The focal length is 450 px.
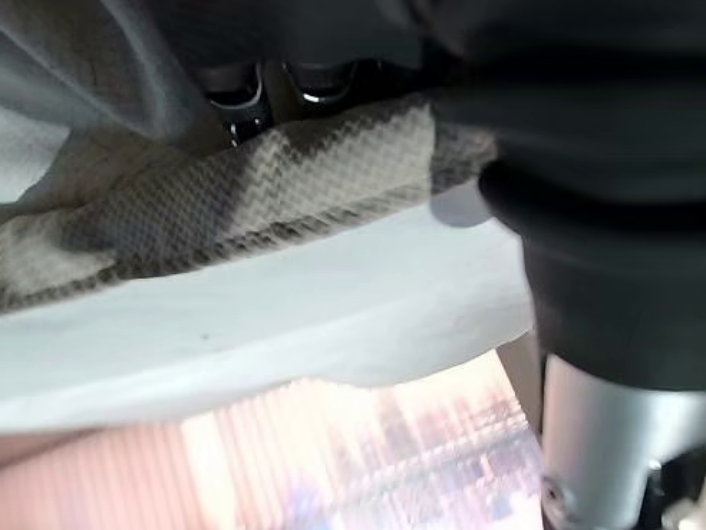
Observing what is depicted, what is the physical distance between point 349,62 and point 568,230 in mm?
51

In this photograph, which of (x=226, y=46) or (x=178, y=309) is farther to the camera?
(x=178, y=309)

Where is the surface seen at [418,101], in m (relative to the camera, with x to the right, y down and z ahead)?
(0.013, -0.032, 0.094)

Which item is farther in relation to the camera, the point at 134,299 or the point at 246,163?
the point at 134,299

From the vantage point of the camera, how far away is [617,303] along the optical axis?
75 mm

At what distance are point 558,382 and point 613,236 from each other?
1.57 inches

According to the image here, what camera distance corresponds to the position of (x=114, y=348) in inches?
6.73

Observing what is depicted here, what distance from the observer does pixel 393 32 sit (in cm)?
8.1

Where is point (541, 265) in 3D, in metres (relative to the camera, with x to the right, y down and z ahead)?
(0.033, 0.000, 0.082)

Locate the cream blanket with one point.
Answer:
(241,196)

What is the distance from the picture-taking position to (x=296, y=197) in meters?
0.094

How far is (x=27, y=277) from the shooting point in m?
0.115

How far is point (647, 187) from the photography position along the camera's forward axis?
0.063m

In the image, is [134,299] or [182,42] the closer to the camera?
[182,42]

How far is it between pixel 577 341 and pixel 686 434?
2.9 cm

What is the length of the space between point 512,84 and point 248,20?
44 mm

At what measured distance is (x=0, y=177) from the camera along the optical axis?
117mm

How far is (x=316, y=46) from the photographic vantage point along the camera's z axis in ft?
0.271
